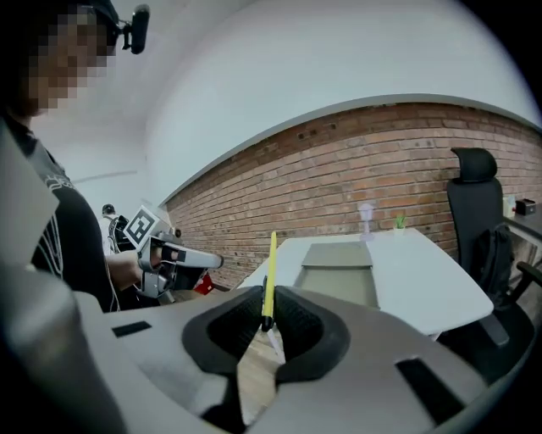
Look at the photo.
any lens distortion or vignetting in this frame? Yes, fisheye distortion and dark corners
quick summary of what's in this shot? A fisheye gripper view of a room with a yellow strip between the jaws, a white table holding a grey-green box-like item, a black office chair, a brick wall, and a person on the left with a handheld device.
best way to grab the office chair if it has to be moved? By the backrest, rolling it slowly
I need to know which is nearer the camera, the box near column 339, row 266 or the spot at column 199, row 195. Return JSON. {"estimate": "box near column 339, row 266"}
